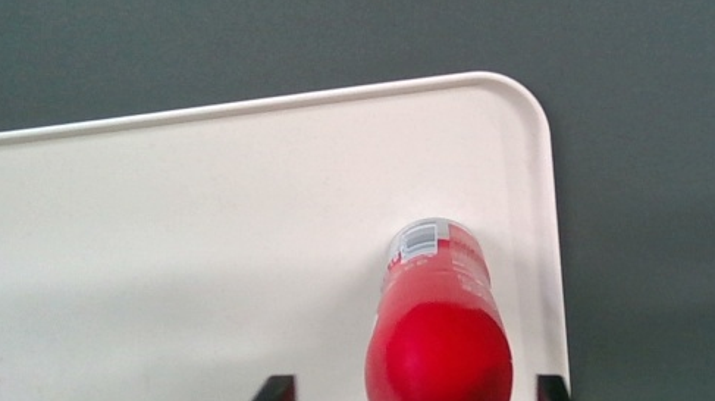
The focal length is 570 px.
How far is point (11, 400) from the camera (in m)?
0.304
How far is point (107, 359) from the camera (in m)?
0.301
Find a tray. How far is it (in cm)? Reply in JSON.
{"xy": [190, 231], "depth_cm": 28.8}
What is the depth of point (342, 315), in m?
0.302
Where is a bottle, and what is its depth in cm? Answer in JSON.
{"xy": [438, 366], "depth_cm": 15.2}
